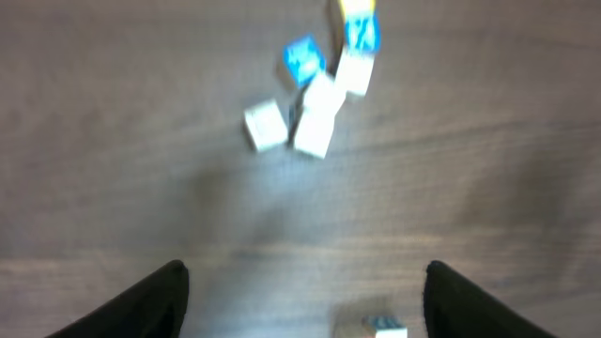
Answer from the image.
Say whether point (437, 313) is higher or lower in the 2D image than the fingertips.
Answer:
lower
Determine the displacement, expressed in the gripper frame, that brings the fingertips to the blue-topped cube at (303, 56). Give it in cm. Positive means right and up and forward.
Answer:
[0.2, 4.5, 20.4]
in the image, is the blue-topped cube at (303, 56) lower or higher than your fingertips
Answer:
higher
